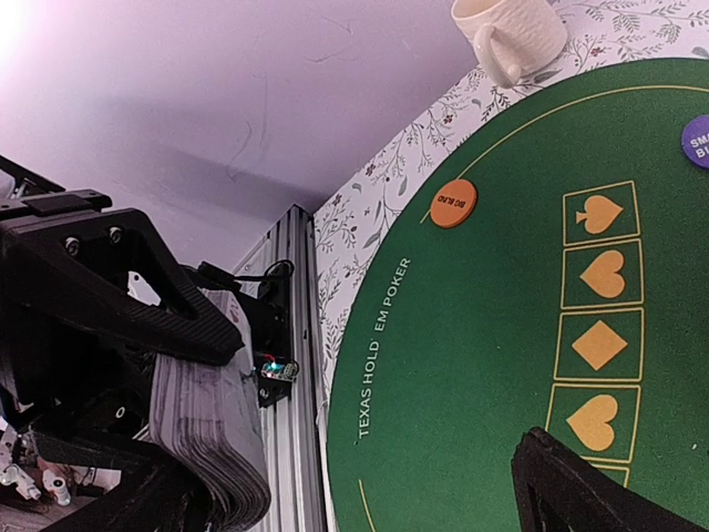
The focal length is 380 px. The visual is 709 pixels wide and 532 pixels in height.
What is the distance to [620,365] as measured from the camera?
172 millimetres

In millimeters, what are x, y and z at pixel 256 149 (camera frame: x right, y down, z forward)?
(-147, -169, 527)

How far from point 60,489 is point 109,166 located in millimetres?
711

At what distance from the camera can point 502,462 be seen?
19.9cm

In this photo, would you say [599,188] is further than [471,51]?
No

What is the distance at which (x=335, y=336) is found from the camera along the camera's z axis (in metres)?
0.38

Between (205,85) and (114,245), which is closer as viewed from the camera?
(114,245)

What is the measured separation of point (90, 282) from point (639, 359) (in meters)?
0.25

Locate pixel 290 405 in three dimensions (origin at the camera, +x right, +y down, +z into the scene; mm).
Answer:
(-71, 153, 387)

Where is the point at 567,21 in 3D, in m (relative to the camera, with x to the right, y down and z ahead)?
(0.230, -0.264, 0.309)

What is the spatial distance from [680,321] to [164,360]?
240 millimetres

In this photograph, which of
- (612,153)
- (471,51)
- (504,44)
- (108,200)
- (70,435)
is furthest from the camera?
(471,51)

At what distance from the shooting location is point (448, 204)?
0.33 m

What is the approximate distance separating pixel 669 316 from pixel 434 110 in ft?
1.15

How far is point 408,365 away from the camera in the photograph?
29.2 cm

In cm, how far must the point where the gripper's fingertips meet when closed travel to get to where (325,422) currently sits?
26.8

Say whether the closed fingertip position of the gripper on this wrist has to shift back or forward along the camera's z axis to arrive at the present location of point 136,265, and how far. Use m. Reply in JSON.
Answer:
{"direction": "forward", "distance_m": 0.037}

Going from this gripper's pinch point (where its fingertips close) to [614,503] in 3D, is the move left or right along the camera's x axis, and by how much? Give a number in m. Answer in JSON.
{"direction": "right", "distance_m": 0.049}

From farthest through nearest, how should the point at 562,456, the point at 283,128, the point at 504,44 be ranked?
the point at 283,128 > the point at 504,44 > the point at 562,456

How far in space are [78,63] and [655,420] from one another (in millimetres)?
696

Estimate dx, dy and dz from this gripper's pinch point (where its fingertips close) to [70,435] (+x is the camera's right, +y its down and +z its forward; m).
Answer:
(-0.110, 0.013, 0.011)

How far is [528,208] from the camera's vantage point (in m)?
0.27

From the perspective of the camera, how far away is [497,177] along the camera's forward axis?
30.4 cm

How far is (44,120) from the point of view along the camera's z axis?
0.42 m

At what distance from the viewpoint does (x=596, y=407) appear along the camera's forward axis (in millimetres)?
172

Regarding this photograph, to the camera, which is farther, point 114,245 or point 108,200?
point 108,200

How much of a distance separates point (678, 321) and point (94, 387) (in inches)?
11.52
